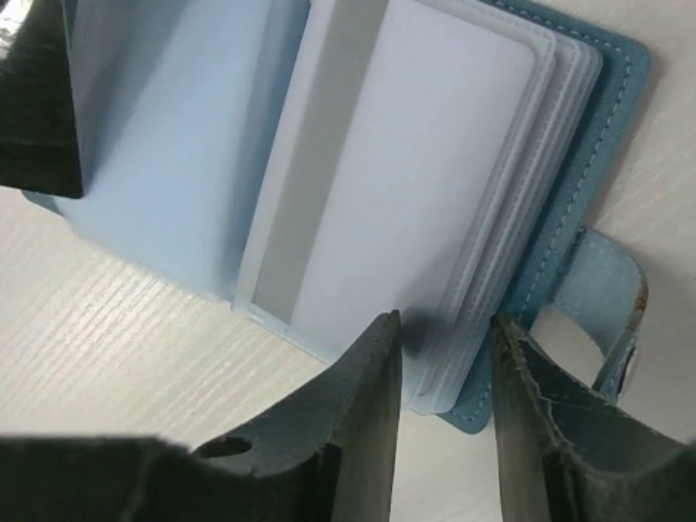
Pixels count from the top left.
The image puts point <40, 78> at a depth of 16 centimeters.
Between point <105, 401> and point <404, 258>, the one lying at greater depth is point <105, 401>.
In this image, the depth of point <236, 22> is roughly 16 centimeters.
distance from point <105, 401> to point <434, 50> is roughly 17 centimeters
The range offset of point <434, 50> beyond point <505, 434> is 2 centimeters.
